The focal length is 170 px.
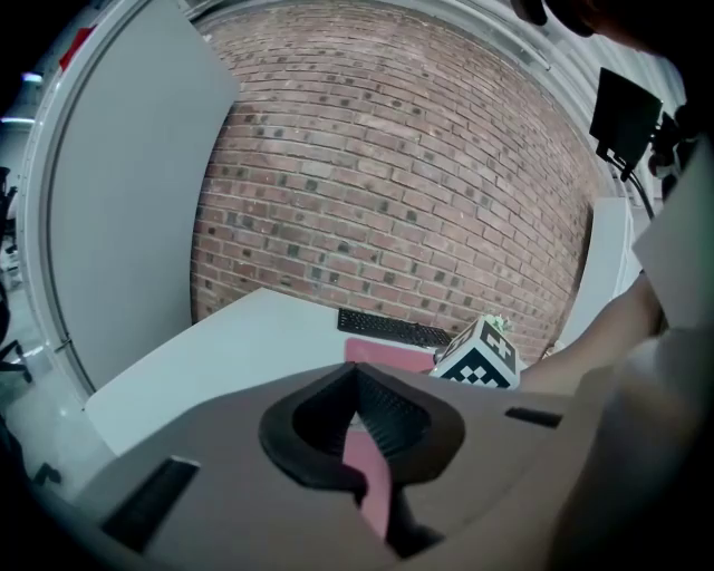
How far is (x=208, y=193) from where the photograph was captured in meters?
0.50

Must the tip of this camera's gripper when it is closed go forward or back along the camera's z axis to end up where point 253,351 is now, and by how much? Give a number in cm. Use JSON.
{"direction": "forward", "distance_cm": 18.3}

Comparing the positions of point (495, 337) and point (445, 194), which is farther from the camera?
point (445, 194)

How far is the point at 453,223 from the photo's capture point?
55.9 centimetres

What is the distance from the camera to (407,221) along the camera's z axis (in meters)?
0.56

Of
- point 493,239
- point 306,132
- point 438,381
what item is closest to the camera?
point 438,381

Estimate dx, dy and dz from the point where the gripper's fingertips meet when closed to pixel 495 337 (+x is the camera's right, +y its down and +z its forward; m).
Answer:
(0.139, 0.005, 0.029)

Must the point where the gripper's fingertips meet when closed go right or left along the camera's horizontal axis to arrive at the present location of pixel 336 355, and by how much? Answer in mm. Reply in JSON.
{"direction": "left", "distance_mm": 50}

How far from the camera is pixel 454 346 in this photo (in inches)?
6.39

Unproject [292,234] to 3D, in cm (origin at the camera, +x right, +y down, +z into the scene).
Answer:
(-21.6, -16.4, 55.6)

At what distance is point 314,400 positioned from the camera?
0.216 ft

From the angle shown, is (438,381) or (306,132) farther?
(306,132)

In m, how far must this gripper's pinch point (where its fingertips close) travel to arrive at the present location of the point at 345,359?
0.28

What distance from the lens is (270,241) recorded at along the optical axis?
1.830 ft

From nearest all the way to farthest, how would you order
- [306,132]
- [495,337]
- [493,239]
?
[495,337]
[306,132]
[493,239]

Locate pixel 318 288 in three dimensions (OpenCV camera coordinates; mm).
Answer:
(-133, 25, 606)

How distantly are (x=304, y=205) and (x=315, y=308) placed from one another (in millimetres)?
358

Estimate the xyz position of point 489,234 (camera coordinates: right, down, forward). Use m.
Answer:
(0.555, -0.194, 0.571)

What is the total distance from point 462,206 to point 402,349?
56.1 centimetres

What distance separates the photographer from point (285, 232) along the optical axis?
0.55 meters

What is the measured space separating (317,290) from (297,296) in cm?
8.1

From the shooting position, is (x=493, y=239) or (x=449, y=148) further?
(x=493, y=239)

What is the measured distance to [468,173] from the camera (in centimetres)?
50.9

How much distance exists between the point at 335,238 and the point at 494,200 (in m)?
0.67

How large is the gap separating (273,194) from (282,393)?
62.8 cm

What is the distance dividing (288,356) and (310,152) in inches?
24.61

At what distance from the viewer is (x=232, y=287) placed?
0.59 m
